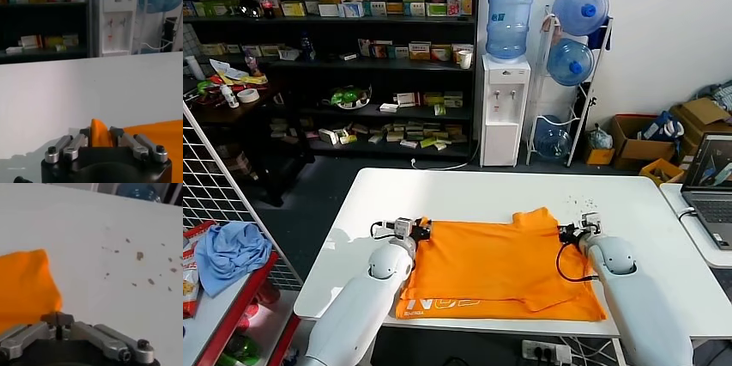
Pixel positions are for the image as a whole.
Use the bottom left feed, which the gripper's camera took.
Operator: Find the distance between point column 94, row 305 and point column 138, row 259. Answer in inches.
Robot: roughly 3.9 in
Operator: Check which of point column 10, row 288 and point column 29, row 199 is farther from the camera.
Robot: point column 29, row 199
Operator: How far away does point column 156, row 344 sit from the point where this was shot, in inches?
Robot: roughly 9.6 in
